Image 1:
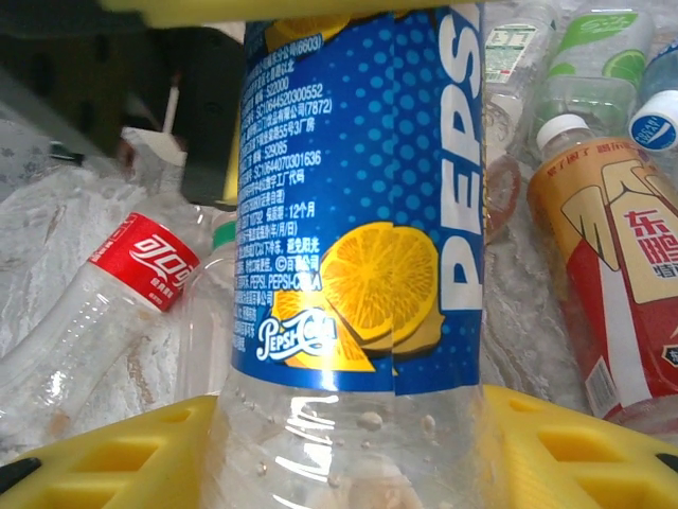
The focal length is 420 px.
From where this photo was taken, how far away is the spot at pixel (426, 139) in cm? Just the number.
6.8
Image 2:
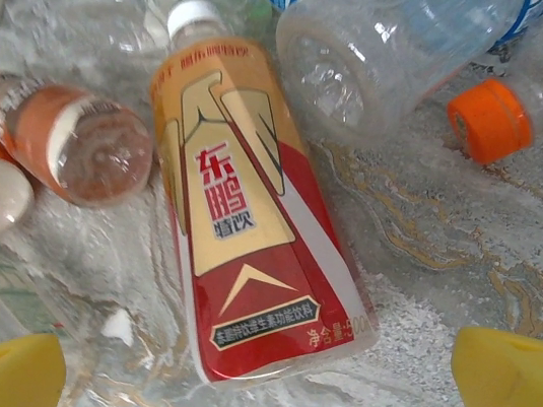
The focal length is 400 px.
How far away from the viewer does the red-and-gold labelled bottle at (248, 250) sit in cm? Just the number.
13.7
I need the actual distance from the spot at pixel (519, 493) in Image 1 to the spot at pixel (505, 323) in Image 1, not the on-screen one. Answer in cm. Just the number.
18.8
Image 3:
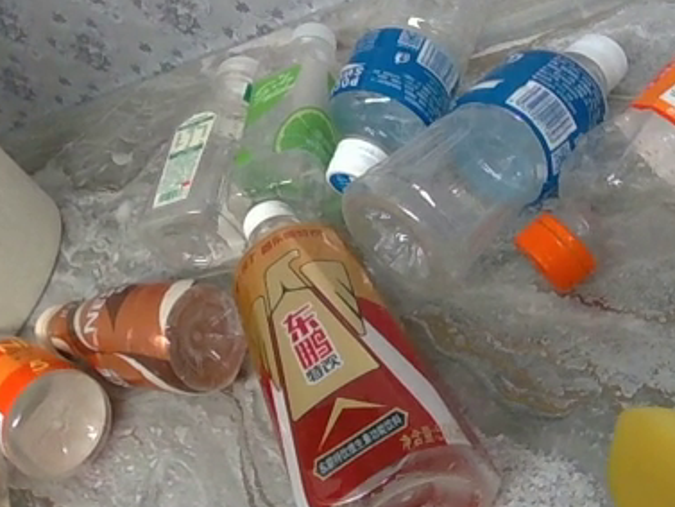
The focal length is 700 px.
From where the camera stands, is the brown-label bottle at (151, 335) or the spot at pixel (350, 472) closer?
spot at pixel (350, 472)
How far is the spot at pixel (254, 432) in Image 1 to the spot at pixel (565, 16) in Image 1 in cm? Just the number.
47.6
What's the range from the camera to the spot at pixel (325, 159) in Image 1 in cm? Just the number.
6.7
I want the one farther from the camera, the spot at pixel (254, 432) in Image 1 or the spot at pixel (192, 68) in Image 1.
spot at pixel (192, 68) in Image 1
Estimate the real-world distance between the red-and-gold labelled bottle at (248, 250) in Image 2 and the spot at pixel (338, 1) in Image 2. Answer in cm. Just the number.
9.1
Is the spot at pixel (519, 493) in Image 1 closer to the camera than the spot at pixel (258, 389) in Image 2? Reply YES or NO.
YES
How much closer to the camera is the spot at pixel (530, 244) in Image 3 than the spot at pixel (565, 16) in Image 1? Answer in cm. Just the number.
9.9
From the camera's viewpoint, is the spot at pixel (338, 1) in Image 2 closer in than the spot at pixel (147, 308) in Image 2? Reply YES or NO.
YES
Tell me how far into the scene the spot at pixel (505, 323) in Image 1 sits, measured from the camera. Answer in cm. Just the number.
24.1
